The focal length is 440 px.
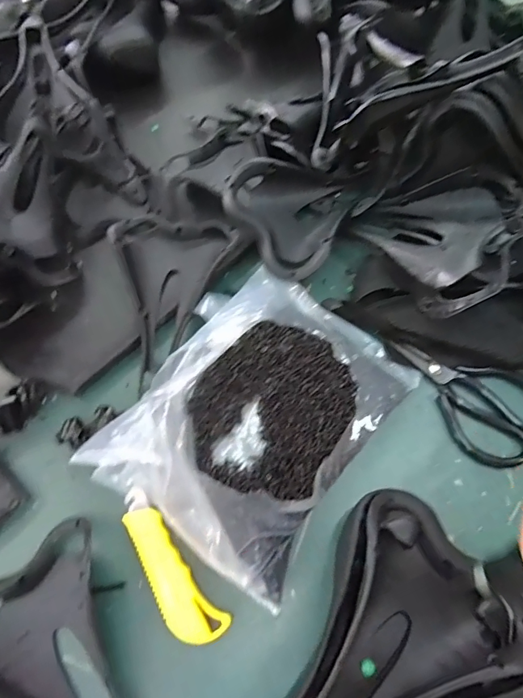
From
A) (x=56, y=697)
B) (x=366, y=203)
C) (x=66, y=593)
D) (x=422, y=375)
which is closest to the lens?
(x=56, y=697)

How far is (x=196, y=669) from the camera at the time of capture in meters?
0.387

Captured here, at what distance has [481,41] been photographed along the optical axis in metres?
0.644

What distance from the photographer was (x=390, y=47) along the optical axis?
0.540m

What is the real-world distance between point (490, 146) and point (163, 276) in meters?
0.396

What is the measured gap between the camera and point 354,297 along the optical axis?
51.8cm

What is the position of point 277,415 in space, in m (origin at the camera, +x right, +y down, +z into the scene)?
(0.016, 0.067, 0.439)

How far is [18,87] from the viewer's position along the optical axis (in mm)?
562

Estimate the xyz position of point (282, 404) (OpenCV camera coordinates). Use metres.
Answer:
(0.021, 0.056, 0.441)

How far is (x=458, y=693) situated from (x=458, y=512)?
5.80 inches

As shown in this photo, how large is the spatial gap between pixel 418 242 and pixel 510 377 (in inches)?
6.90

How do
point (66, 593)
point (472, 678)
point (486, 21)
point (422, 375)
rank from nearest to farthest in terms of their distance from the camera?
point (472, 678) → point (66, 593) → point (422, 375) → point (486, 21)

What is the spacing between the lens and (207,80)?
0.747 meters

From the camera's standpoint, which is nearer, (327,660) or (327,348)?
(327,660)

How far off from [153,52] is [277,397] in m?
0.586

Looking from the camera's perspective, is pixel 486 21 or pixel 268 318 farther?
pixel 486 21

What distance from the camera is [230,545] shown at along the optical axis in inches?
14.72

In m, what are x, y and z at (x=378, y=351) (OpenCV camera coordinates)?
(0.127, 0.003, 0.476)

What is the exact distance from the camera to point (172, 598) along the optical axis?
379mm

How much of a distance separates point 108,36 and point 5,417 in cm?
56.1

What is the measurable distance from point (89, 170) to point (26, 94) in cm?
13.5

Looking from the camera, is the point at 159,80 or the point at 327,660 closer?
the point at 327,660

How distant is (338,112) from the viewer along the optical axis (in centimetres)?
54.9
